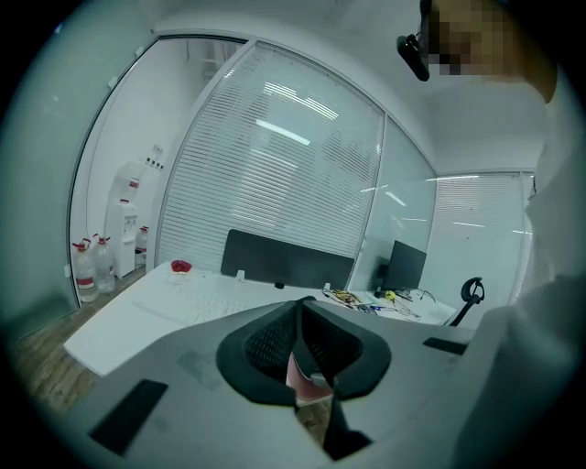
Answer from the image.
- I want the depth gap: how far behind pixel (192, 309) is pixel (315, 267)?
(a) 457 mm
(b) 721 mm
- a
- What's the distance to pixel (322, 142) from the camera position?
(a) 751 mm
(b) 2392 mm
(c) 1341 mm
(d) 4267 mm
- a
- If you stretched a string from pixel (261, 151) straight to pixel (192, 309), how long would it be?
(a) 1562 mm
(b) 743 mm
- b
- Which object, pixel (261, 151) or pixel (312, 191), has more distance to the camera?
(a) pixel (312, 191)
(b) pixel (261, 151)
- a
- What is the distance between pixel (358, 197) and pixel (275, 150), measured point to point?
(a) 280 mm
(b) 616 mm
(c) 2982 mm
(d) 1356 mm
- b
